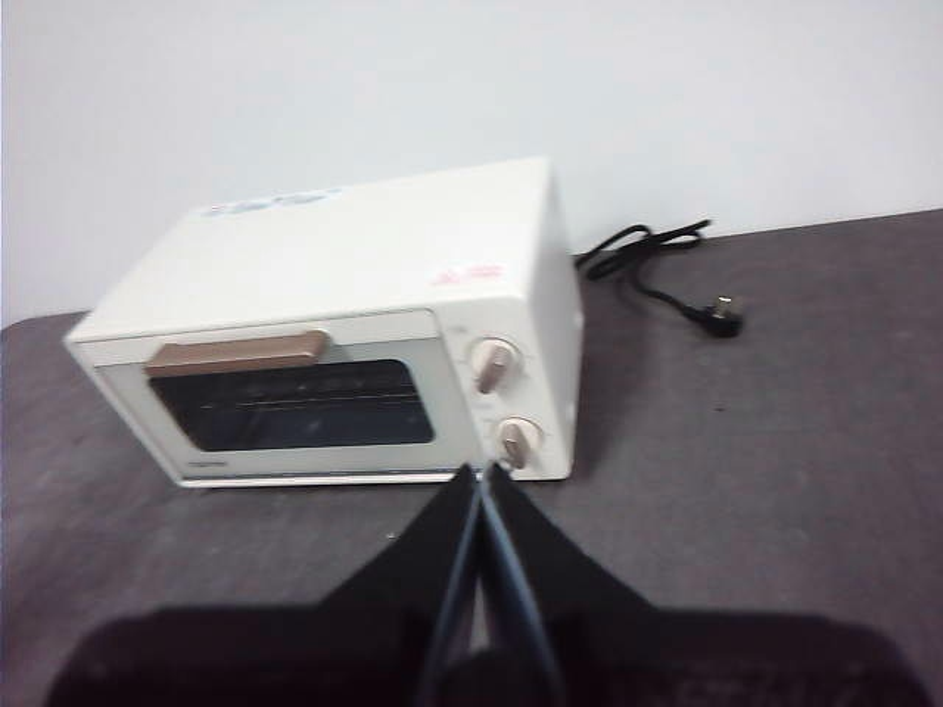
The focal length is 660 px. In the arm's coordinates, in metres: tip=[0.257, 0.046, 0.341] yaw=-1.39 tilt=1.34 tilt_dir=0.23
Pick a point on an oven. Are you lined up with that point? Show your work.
Oven: pixel (354, 332)
Going straight down, the gripper lands: below the image
Error right in the image ≈ -0.114 m
Error up in the image ≈ 0.285 m
Image right, in the arm's axes = (cos(yaw), sin(yaw)) = (cos(-1.39), sin(-1.39)) = (0.180, -0.984)
Image up, in the arm's axes = (-sin(yaw), cos(yaw)) = (0.984, 0.180)
Move = error right × image right + error up × image up = -0.114 × (0.180, -0.984) + 0.285 × (0.984, 0.180) = (0.260, 0.163) m
Target = tip + move = (0.257, 0.046) + (0.260, 0.163) = (0.517, 0.209) m
Distance to move = √(0.260² + 0.163²) = 0.307 m
Lined up (within 0.02 m)? 0.307 ≥ 0.02, so no
